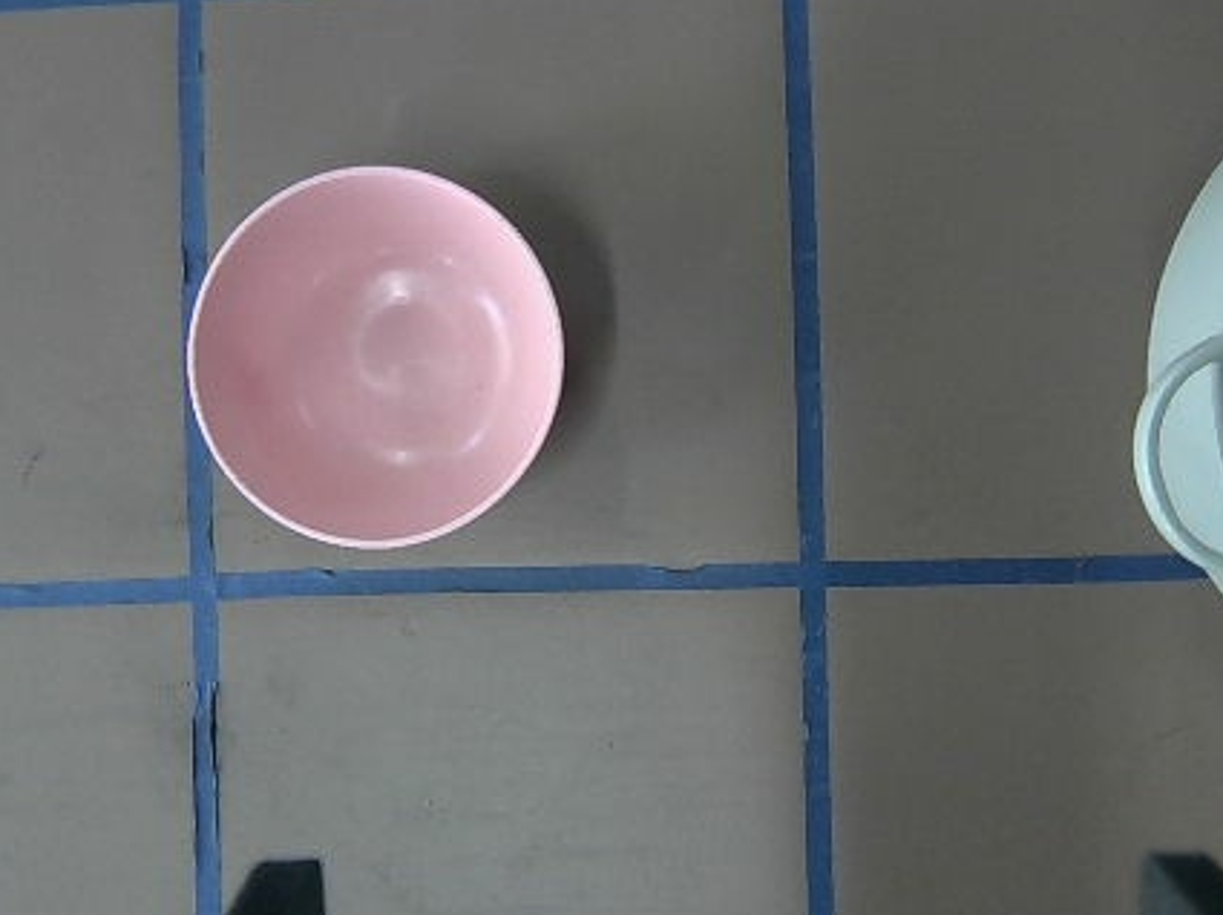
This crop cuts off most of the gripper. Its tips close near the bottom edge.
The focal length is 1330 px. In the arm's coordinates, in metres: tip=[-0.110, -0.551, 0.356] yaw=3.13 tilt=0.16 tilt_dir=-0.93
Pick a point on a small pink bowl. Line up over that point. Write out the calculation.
Small pink bowl: at (372, 355)
Spot straight below the gripper: (743, 576)
Gap right in the picture: about -0.142 m
Gap up in the picture: about 0.087 m
Picture right, in the arm's axes = (cos(yaw), sin(yaw)) = (cos(3.13), sin(3.13)) = (-1.000, 0.012)
Picture up, in the arm's axes = (-sin(yaw), cos(yaw)) = (-0.012, -1.000)
Move = gap right * picture right + gap up * picture up = -0.142 * (-1.000, 0.012) + 0.087 * (-0.012, -1.000) = (0.141, -0.089) m
Goal = tip + move = (-0.110, -0.551) + (0.141, -0.089) = (0.031, -0.640) m
Distance to move = sqrt(0.141^2 + (-0.089)^2) = 0.167 m
Lined up to begin with (within 0.02 m)? 0.167 >= 0.02, so no
